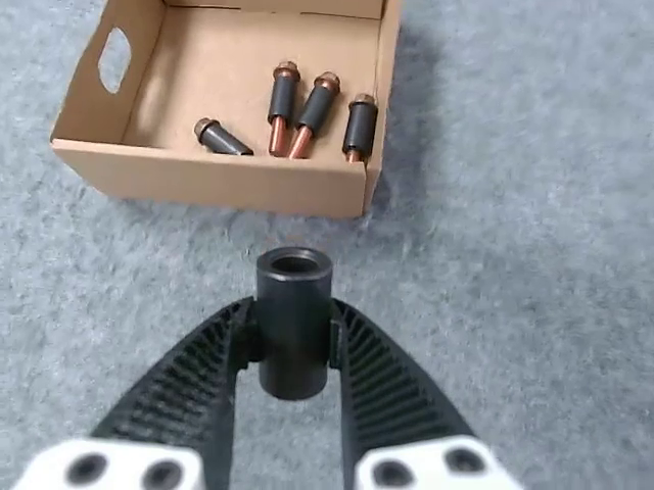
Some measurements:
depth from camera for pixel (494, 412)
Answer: Approximately 26.2 cm.
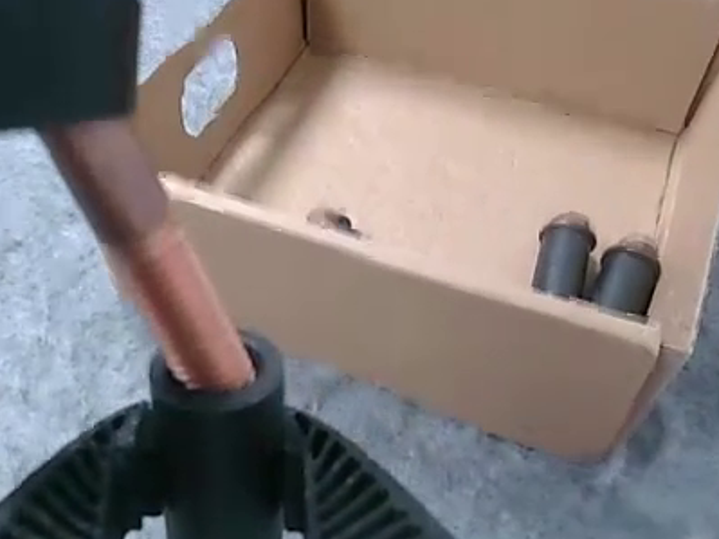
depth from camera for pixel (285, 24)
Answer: Approximately 38.8 cm.
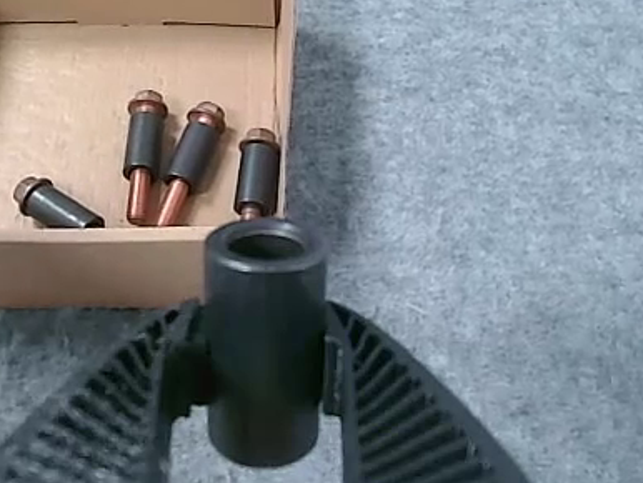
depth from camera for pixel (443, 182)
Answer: Approximately 37.1 cm.
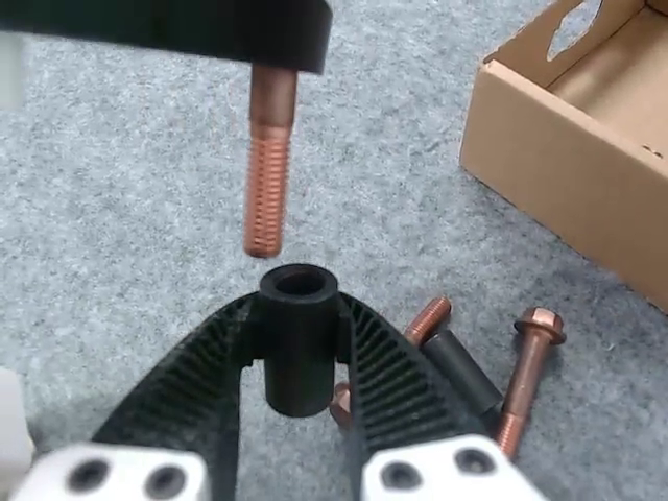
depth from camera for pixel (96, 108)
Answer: Approximately 31.5 cm.
